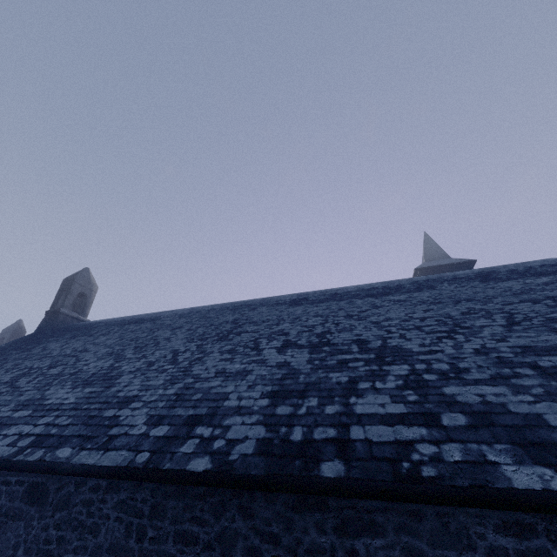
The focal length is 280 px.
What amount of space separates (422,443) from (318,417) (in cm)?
159

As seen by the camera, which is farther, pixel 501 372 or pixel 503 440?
pixel 501 372

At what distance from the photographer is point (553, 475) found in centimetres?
306

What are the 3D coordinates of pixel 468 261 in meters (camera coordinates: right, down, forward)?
(14.60, -1.30, 21.38)

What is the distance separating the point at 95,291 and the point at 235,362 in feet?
52.7

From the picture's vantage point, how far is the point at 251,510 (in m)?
3.84

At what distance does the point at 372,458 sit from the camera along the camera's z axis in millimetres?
3754

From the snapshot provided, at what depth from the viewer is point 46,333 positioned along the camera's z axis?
15.5 meters

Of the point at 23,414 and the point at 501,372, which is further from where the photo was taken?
the point at 23,414

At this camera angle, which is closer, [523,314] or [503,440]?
[503,440]

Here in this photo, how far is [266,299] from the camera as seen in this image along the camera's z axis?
12969 millimetres

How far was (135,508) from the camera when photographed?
14.3 ft

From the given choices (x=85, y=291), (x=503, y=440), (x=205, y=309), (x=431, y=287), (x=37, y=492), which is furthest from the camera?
(x=85, y=291)

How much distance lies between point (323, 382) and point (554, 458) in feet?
10.9

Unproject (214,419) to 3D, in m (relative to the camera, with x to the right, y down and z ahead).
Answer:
(-1.21, 2.67, 5.25)

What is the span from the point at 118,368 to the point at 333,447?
24.0ft

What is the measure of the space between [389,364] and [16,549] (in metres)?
7.34

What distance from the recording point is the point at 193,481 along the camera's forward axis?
4098 mm

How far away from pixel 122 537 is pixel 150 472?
983 mm

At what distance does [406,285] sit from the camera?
10984mm

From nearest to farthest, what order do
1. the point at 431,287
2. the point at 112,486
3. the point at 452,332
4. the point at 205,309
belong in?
the point at 112,486 → the point at 452,332 → the point at 431,287 → the point at 205,309

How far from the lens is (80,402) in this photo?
704 cm

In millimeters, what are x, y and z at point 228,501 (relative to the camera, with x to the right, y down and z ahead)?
(-716, 3194, 3984)
